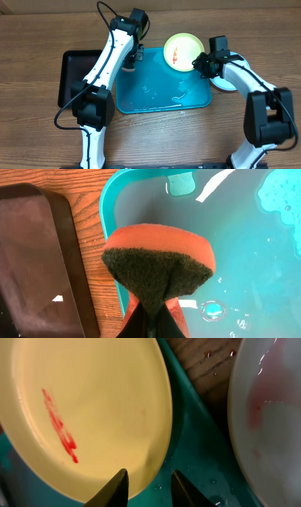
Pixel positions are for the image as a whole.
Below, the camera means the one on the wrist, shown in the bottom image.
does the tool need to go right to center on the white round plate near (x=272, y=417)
Yes.
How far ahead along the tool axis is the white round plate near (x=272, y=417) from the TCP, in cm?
About 1.1 cm.
